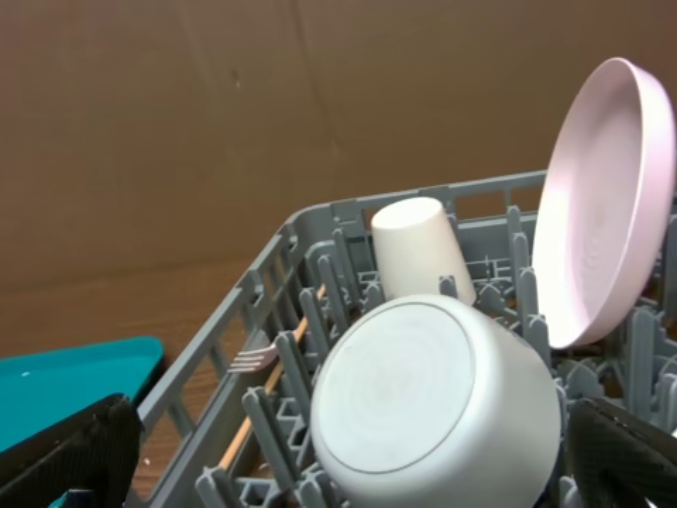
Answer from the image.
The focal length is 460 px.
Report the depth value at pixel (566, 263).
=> 346 millimeters
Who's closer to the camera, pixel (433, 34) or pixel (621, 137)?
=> pixel (621, 137)
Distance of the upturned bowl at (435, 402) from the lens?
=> 181 millimeters
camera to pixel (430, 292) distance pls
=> 338 millimeters
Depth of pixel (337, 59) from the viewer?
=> 548 millimeters
